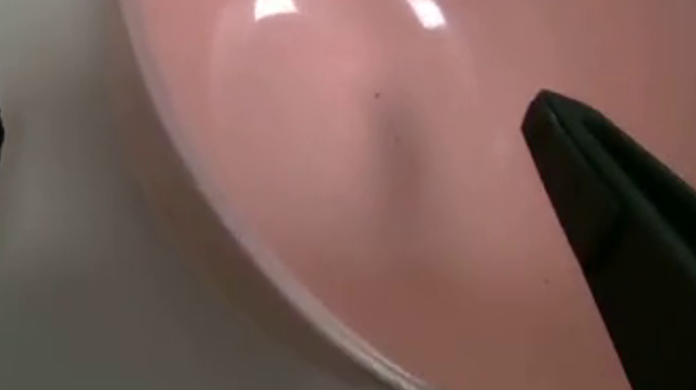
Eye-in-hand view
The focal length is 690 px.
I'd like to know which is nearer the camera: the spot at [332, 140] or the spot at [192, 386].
the spot at [192, 386]
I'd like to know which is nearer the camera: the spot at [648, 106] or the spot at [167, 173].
the spot at [167, 173]
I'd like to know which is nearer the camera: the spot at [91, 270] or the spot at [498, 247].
the spot at [91, 270]
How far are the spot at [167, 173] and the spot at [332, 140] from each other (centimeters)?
~8.2 centimetres
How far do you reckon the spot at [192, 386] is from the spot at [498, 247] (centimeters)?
~7.9 centimetres
